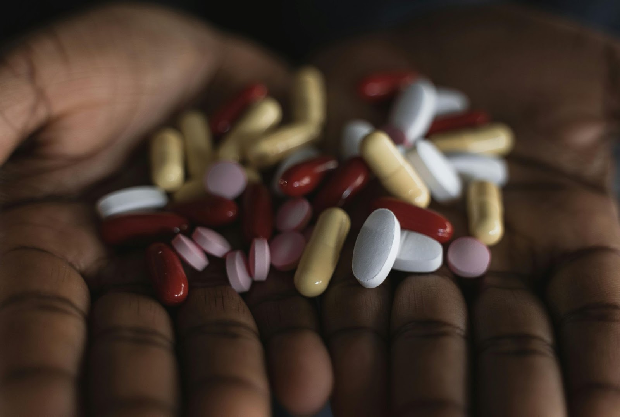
The estimated length of the white oval tablet seen at column 376, row 247 is 1.7 cm.
The span of the shiny red pill seen at column 141, row 227 from edge to edge is 0.7 cm.
The white oval tablet seen at column 376, row 247 is approximately 0.9 cm in width.
As the crow flies, the pink round tablet seen at column 226, row 179 to the shiny red pill seen at column 141, row 227 is 2.4 cm.
